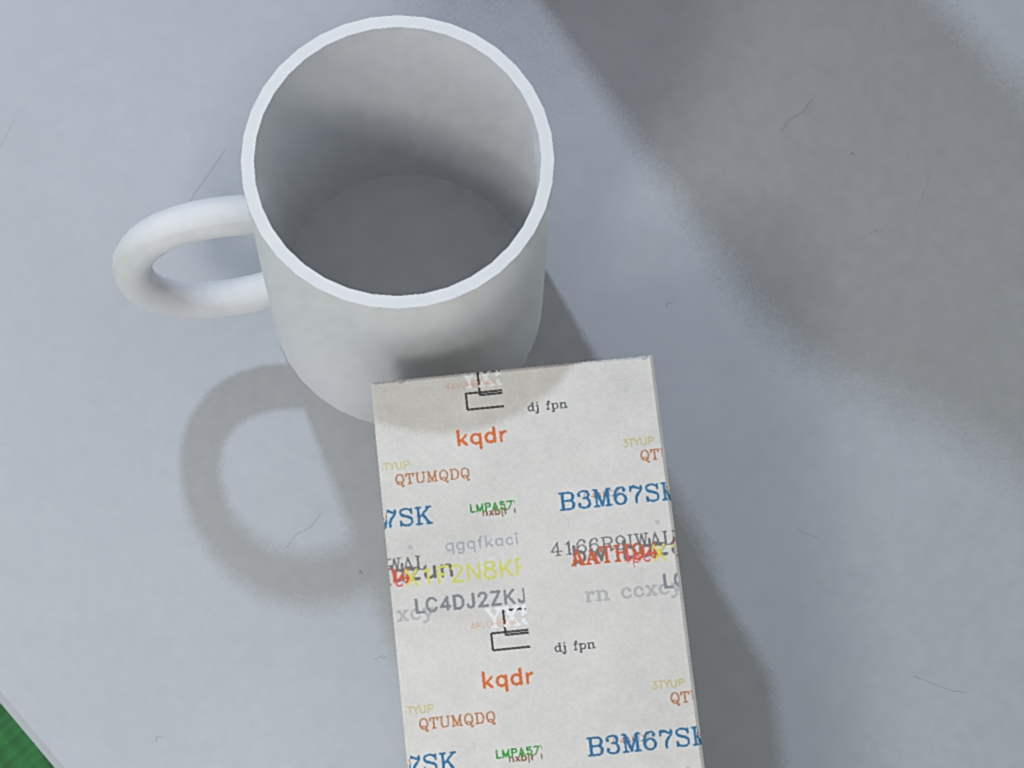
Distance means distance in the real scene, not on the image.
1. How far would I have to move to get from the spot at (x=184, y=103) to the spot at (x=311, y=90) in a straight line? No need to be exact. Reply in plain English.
Straight-line distance, the spot at (x=184, y=103) to the spot at (x=311, y=90): 4 in.
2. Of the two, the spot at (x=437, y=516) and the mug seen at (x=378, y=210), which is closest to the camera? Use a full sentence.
Of the spot at (x=437, y=516) and the mug seen at (x=378, y=210), the camera is closer to the spot at (x=437, y=516).
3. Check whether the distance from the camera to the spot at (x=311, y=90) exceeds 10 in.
Yep.
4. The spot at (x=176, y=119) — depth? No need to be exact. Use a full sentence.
The range from the camera to the spot at (x=176, y=119) is 30 in.
